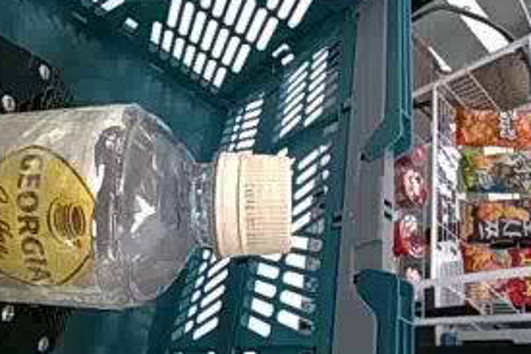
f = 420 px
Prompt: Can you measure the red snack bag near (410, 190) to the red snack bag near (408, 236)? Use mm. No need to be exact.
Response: 168 mm.

